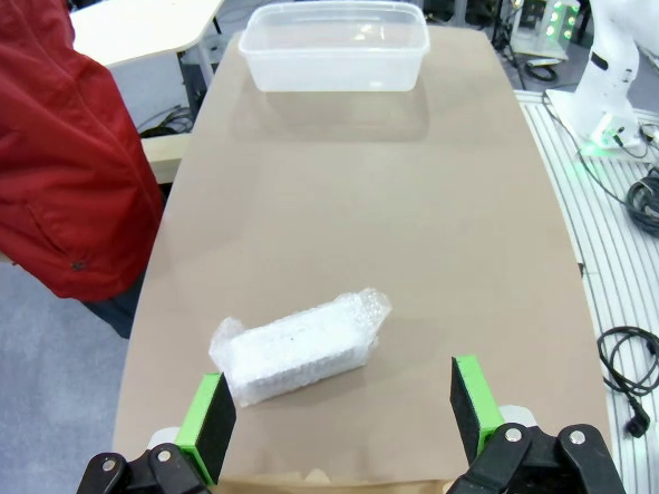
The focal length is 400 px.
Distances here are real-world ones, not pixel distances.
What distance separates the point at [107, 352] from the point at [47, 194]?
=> 116 centimetres
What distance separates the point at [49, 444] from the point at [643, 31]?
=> 219 centimetres
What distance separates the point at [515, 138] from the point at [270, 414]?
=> 57 centimetres
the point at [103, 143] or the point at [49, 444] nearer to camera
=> the point at [103, 143]
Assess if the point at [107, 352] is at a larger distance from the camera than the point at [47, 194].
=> yes
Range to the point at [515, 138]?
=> 63 centimetres
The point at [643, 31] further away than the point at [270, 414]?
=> yes
